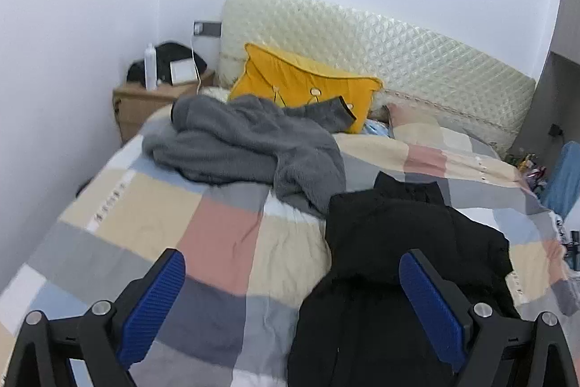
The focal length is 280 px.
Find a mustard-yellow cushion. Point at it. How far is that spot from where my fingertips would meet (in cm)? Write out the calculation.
Where the fingertips would meet: pixel (290, 246), depth ≈ 13.1 cm
Mustard-yellow cushion: pixel (307, 81), depth ≈ 114.3 cm
Ahead = object depth − fingertip depth = 114.3 − 13.1 = 101.2 cm
Right of the fingertips ≈ 7.3 cm
Down from the fingertips ≈ -43.9 cm
Distance = √(ahead² + right² + down²) = √(101.2² + 7.3² + (-43.9)²) = 110.6 cm
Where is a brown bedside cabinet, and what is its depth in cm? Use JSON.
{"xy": [138, 103], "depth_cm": 110.9}
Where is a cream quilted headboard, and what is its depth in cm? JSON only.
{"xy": [405, 58], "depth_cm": 114.3}
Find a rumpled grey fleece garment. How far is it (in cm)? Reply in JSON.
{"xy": [249, 152], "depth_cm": 76.4}
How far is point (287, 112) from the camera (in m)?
1.024
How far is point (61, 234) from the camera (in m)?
0.468
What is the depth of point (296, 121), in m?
0.936
